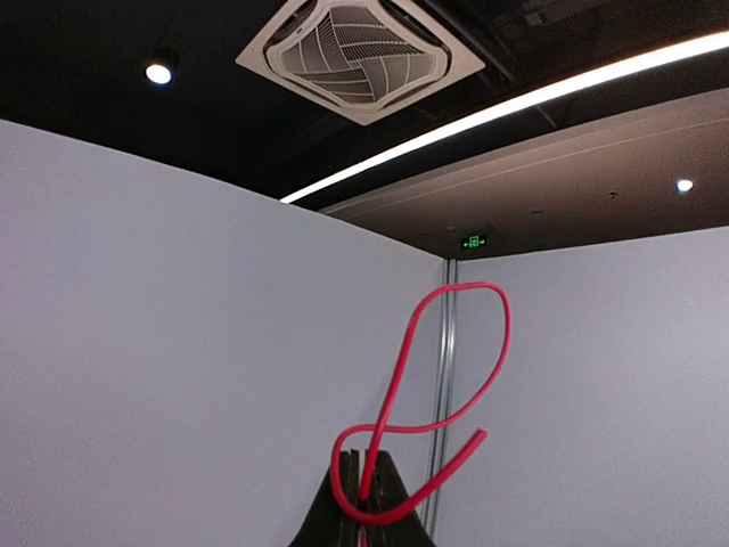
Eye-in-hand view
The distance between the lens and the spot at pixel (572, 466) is 625 mm.
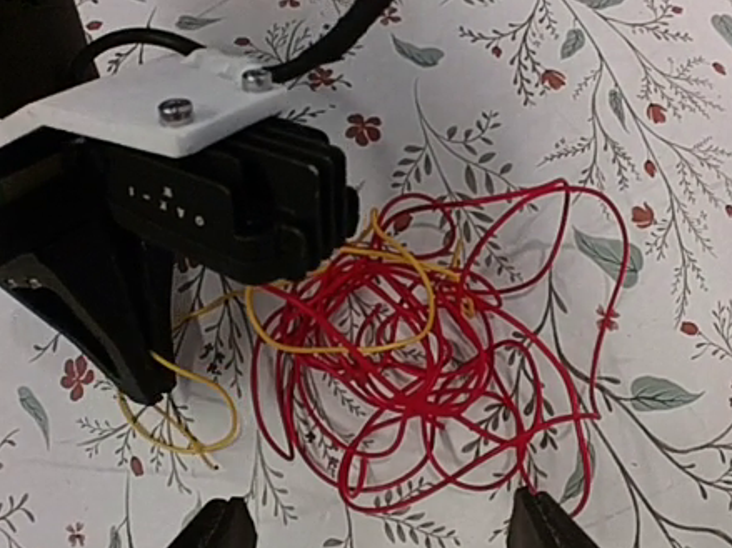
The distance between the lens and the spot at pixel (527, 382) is 211 mm.
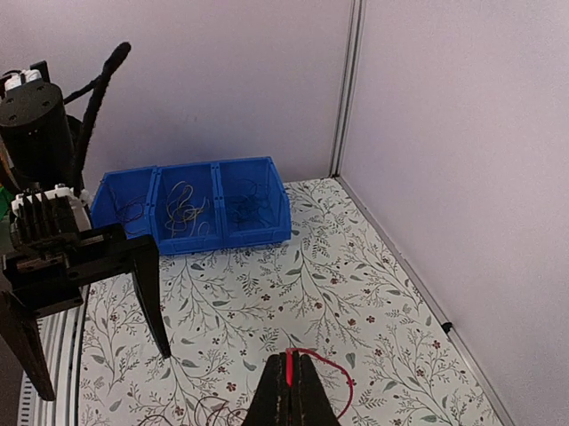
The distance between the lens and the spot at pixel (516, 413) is 361 mm.
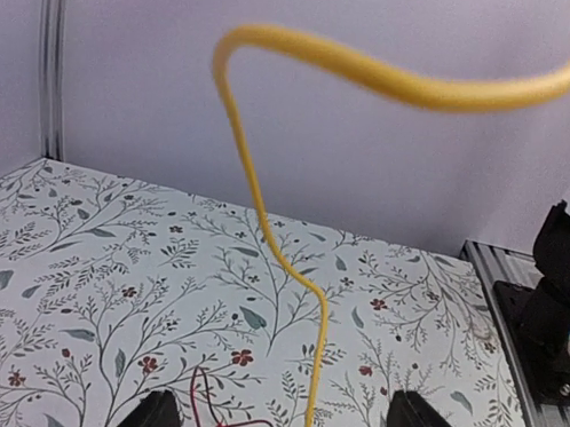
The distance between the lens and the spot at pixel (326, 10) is 469 mm.
